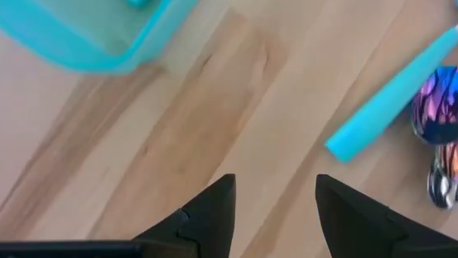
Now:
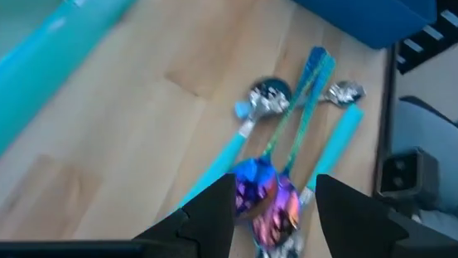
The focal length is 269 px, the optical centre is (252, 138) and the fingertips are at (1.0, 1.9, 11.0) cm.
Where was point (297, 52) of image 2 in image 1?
out of view
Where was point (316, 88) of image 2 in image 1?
out of view
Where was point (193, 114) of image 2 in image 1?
out of view
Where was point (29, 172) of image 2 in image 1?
[220, 28]
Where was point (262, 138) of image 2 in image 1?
out of view
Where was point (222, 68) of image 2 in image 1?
out of view
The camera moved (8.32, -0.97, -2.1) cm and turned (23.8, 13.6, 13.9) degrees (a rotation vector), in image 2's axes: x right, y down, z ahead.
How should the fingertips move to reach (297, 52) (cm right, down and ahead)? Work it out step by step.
In image 1: out of view, so can't triangulate
Estimated depth: about 29.6 cm
Right of the camera = (x - centre x) * depth / focal length = (297 - 252) * 29.6 / 269 = 5.0 cm
Down from the camera = (y - centre y) * depth / focal length = (52 - 138) * 29.6 / 269 = -9.5 cm
From the fingertips = (right, down, depth) - fingertips = (5.0, -9.5, 29.6) - (1.0, 1.9, 11.0) = (4.0, -11.4, 18.6) cm
Between the fingers? no
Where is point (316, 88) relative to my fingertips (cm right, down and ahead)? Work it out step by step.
In image 1: out of view, so can't triangulate
Estimated depth: about 27.6 cm
Right of the camera = (x - centre x) * depth / focal length = (316 - 252) * 27.6 / 269 = 6.6 cm
Down from the camera = (y - centre y) * depth / focal length = (88 - 138) * 27.6 / 269 = -5.1 cm
From the fingertips = (right, down, depth) - fingertips = (6.6, -5.1, 27.6) - (1.0, 1.9, 11.0) = (5.6, -7.0, 16.6) cm
Between the fingers? no
